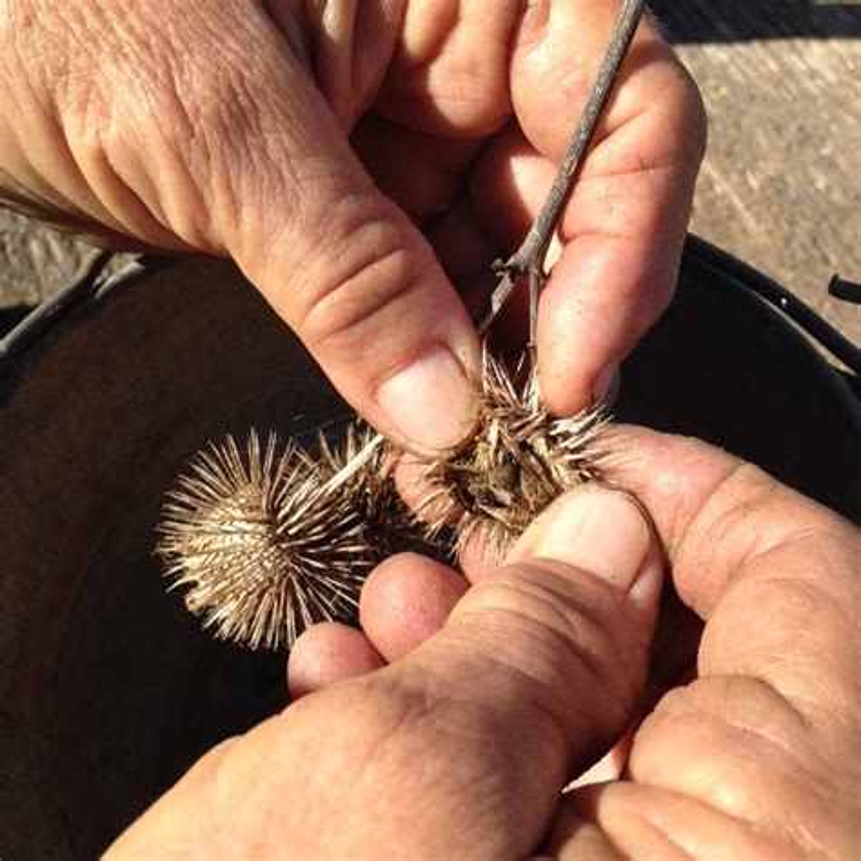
viewer distance to the seed pod at (267, 540): 0.23 m
estimated width of the seed pod at (267, 540): 0.03 m
